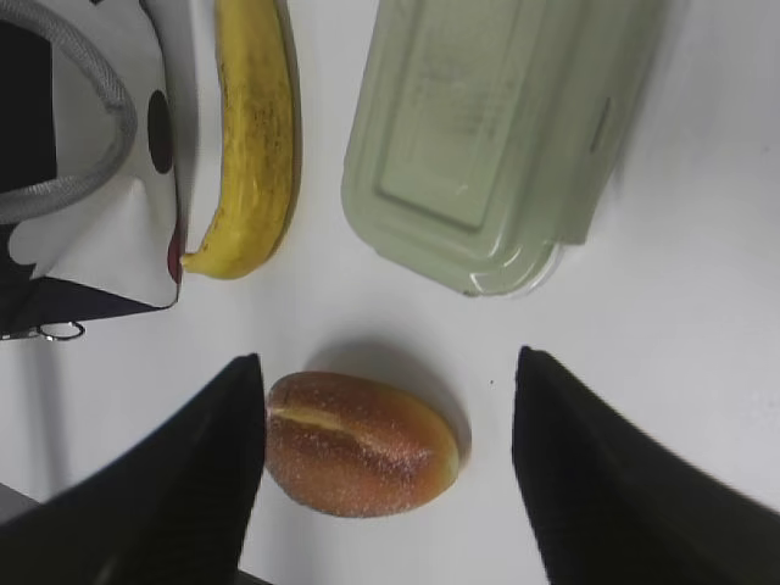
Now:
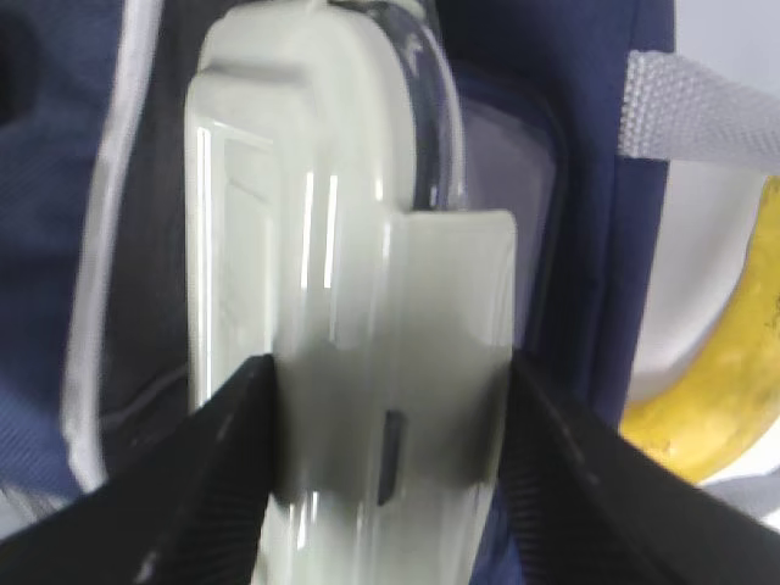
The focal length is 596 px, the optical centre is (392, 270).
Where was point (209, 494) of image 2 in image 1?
on the gripper
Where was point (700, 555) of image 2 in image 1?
on the gripper
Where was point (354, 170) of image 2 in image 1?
out of view
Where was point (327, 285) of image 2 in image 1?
out of view
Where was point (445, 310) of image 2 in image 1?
out of view
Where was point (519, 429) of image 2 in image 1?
on the gripper
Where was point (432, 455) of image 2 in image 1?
out of view
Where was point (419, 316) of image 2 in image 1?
out of view
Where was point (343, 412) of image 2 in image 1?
out of view
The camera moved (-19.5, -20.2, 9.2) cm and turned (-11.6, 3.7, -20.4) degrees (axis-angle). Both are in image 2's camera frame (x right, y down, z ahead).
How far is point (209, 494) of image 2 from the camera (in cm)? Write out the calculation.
Match in image 1: it moves with the camera, so can't triangulate
Depth ≈ 7.7 cm
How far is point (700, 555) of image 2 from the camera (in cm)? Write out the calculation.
Match in image 1: it moves with the camera, so can't triangulate
Depth ≈ 5.9 cm
